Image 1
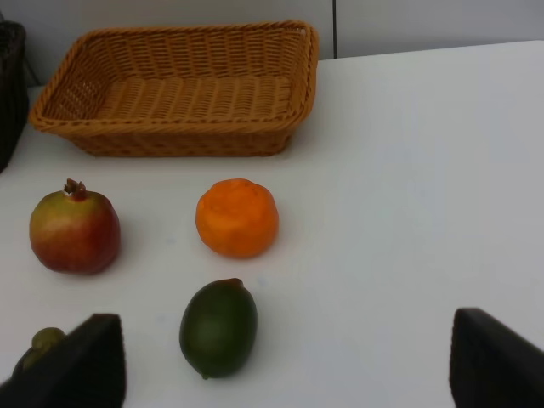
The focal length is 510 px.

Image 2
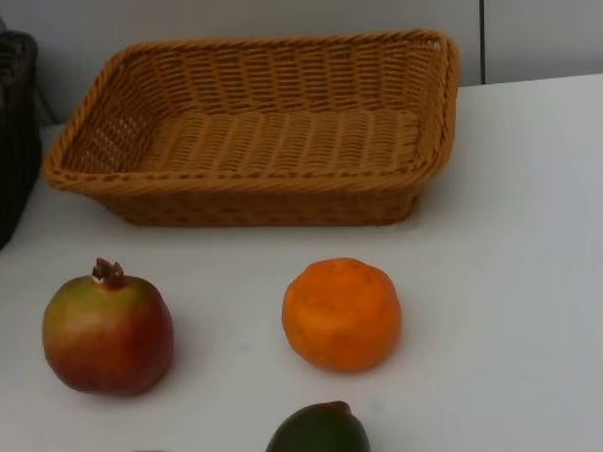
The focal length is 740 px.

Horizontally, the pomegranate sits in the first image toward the left.
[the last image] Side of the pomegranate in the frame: left.
